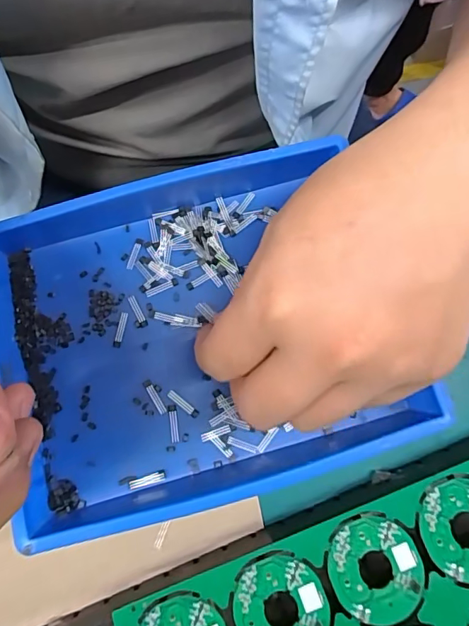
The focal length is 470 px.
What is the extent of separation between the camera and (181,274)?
25.4cm

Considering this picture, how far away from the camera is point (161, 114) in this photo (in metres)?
0.290

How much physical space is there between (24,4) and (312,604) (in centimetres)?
30.6

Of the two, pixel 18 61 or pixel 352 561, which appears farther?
pixel 18 61

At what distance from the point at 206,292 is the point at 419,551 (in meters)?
0.148

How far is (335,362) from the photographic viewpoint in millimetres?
165

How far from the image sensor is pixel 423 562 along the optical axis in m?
0.219

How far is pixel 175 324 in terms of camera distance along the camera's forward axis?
25.0cm

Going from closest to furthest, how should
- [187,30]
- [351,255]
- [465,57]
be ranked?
[351,255] → [465,57] → [187,30]

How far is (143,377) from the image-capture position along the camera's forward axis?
24.6 centimetres

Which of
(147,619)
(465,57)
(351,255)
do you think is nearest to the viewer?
(351,255)

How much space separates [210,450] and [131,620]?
0.247ft

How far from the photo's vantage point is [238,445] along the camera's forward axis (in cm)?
24.7

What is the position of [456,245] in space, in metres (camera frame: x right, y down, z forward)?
(0.079, -0.025, 0.172)

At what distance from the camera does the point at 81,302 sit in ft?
0.818

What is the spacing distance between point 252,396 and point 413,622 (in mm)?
115

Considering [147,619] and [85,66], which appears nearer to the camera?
[147,619]

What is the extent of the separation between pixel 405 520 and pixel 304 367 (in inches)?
3.83

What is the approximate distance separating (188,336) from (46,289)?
82mm

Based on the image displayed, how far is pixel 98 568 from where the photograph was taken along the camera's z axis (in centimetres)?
24.1

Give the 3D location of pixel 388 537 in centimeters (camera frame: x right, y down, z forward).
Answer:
(6.4, 9.3, 21.9)

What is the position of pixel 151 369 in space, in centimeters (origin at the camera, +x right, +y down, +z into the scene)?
(-4.4, 2.8, 24.7)

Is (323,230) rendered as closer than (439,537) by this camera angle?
Yes
